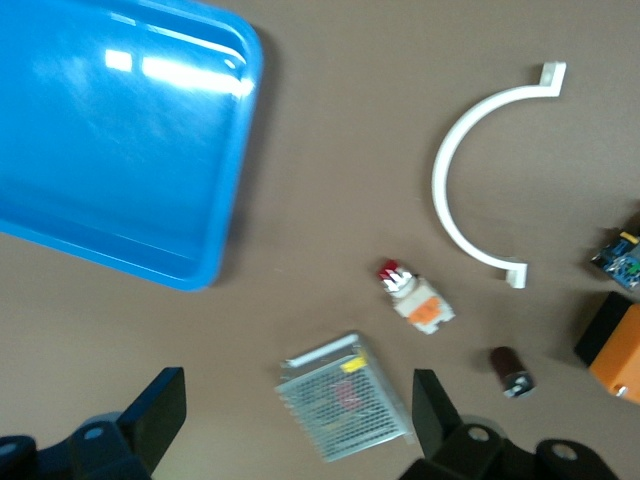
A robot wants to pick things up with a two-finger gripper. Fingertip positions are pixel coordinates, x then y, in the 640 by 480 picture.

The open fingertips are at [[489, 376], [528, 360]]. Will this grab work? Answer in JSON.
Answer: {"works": true}

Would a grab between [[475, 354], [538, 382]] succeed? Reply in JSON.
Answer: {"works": true}

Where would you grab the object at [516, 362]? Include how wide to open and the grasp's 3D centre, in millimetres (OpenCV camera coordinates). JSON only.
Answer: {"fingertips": [[484, 377], [531, 356]], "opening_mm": 51, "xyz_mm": [188, 125, 392]}

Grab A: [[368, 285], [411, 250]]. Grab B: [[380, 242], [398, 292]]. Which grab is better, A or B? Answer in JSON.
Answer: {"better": "A", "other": "finger_hits_object"}

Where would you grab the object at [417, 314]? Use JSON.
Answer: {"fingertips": [[391, 309], [435, 272]]}

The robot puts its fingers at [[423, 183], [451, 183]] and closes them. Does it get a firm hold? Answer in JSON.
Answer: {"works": true}

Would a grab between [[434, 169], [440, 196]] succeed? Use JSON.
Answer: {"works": false, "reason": "too_narrow"}

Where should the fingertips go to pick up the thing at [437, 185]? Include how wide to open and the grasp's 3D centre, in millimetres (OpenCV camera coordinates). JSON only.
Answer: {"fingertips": [[419, 173], [455, 175]], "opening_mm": 33, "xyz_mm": [107, -65, 362]}

